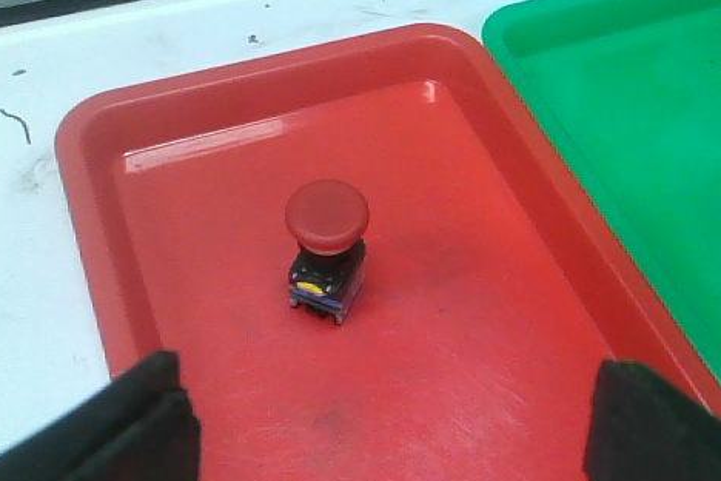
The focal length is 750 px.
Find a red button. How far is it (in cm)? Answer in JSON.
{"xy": [328, 208], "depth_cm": 34.1}
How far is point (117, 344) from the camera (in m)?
0.347
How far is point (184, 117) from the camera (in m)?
0.448
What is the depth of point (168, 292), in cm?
39.5
